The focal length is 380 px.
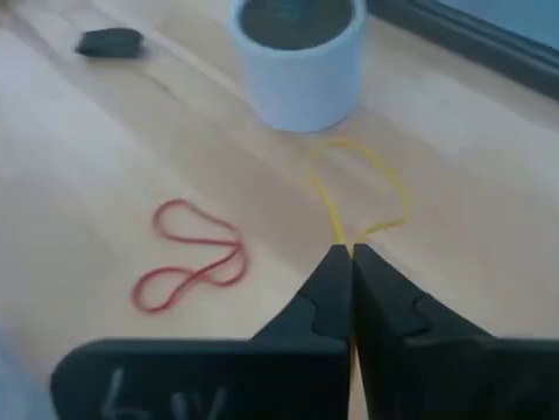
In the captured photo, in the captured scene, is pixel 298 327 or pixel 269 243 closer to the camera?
pixel 298 327

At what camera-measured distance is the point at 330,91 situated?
26.8 cm

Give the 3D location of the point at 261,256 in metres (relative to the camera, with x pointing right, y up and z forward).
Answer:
(-0.011, -0.030, 0.253)

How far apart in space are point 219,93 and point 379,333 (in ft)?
0.98

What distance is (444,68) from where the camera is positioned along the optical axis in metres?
0.32

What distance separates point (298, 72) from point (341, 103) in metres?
0.05

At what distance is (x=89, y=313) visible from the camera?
0.25 metres

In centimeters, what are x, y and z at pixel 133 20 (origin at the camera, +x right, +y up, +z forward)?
(-14.9, 19.4, 40.0)

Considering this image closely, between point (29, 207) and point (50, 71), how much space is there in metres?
0.15

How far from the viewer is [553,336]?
0.20m

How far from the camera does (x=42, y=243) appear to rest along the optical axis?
0.28m

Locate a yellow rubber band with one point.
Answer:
(368, 175)

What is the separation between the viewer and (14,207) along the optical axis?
0.976 ft

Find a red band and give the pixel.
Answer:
(188,273)

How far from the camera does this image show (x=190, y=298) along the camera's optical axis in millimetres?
245

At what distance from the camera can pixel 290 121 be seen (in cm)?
29.1

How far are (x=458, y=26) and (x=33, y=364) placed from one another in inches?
15.94

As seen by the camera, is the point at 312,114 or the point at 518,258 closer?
the point at 518,258

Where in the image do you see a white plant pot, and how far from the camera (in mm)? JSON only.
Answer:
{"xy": [296, 63], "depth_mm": 242}

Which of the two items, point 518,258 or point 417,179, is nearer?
point 518,258
